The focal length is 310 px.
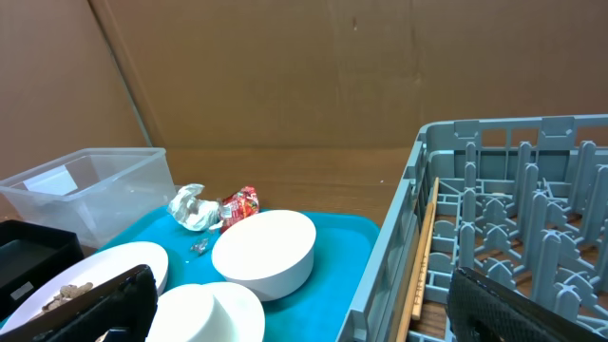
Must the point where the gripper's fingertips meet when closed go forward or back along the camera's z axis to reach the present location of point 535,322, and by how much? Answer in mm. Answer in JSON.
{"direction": "back", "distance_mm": 33}

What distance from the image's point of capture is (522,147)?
0.360 meters

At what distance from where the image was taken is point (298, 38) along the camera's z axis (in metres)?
0.618

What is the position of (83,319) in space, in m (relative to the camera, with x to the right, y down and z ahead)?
(-0.046, 0.032, 0.065)

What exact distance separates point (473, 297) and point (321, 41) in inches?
23.23

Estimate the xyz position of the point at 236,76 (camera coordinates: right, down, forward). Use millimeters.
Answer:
(-155, -222, 735)

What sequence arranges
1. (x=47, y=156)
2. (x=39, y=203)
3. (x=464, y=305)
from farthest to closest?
(x=47, y=156) > (x=39, y=203) > (x=464, y=305)

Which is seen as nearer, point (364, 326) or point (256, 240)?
point (364, 326)

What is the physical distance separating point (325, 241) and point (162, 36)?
0.703 meters

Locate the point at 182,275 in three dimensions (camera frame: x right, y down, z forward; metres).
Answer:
(-0.154, 0.138, 0.401)

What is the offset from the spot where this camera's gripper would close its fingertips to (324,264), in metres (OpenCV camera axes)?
(0.028, 0.078, 0.271)

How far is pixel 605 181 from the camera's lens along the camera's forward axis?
0.969ft

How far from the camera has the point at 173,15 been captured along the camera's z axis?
2.438ft

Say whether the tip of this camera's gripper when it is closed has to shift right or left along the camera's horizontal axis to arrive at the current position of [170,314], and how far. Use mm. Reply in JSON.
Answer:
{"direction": "left", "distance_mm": 98}

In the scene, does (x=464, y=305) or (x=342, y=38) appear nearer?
(x=464, y=305)

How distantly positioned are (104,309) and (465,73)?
1.899ft

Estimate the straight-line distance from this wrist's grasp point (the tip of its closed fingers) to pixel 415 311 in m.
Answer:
0.210

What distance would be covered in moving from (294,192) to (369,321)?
0.360 meters

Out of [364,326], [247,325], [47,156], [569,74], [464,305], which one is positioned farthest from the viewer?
[47,156]

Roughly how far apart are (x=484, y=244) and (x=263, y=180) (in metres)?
0.405

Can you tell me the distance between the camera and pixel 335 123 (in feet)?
2.190

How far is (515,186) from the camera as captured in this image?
1.219 ft

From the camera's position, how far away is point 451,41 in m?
0.500

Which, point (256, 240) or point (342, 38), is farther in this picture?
point (342, 38)

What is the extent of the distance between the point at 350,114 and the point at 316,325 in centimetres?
44.5

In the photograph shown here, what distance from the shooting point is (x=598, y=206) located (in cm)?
29.9

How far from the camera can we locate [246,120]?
783 mm
